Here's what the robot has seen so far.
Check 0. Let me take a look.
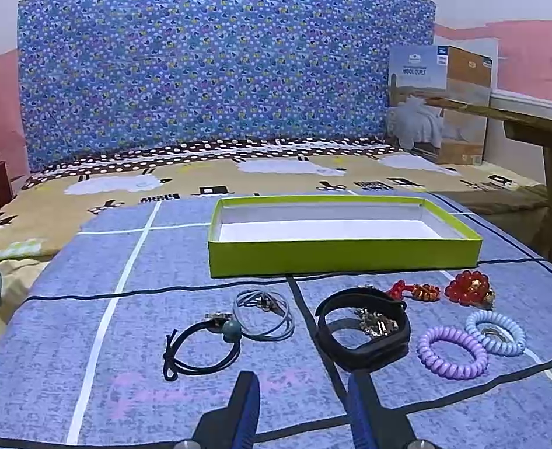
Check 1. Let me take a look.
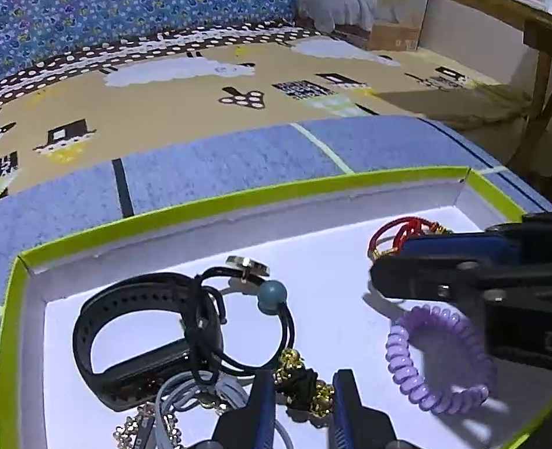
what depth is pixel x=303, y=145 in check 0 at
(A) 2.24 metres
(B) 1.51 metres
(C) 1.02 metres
B
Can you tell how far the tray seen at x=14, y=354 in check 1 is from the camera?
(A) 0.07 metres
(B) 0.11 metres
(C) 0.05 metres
B
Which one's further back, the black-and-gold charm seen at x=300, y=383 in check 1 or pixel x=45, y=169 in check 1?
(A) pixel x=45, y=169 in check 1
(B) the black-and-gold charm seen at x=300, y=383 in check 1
A
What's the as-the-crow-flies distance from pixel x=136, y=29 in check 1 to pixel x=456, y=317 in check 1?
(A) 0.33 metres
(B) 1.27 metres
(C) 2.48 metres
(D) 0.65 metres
B
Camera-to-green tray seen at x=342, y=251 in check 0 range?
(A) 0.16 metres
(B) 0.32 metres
B
